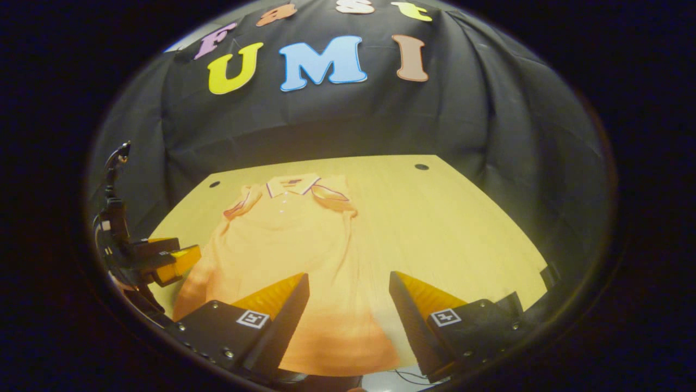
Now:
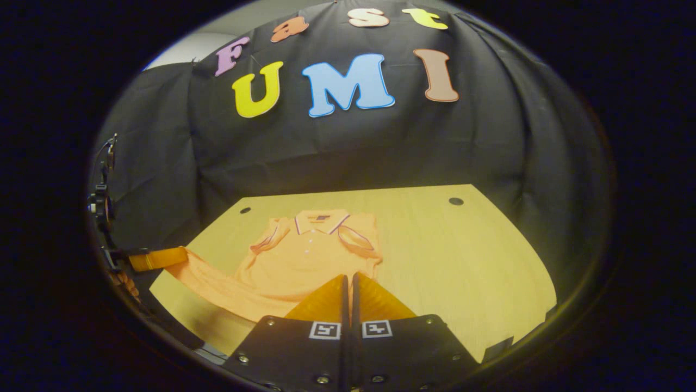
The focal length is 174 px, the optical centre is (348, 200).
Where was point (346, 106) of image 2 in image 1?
[318, 81]
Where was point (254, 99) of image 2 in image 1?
[228, 76]
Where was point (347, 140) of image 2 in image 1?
[316, 111]
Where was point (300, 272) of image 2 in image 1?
[276, 231]
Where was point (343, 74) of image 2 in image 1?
[320, 52]
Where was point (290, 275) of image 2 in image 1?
[267, 235]
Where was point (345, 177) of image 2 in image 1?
[313, 147]
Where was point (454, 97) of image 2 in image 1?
[424, 77]
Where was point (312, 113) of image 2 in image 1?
[284, 87]
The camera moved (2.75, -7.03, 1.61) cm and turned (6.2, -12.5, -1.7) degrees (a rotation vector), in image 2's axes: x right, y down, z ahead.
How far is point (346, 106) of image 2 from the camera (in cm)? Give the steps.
Match in image 1: (318, 81)
Lens distortion: too large to triangulate
Estimated depth ~ 57.1 cm
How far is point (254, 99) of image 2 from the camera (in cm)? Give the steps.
Match in image 1: (228, 76)
Lens distortion: too large to triangulate
Estimated depth ~ 58.5 cm
